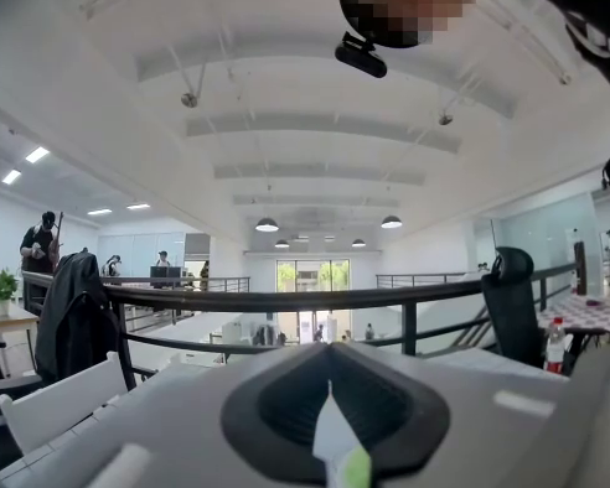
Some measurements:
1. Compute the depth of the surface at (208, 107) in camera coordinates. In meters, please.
2.547
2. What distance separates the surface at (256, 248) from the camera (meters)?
6.213
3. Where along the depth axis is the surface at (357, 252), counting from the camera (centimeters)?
616.8
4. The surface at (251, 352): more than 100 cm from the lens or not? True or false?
False
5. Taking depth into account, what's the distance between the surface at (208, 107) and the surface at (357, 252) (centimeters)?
553.5
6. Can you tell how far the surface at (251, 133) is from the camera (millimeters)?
3162
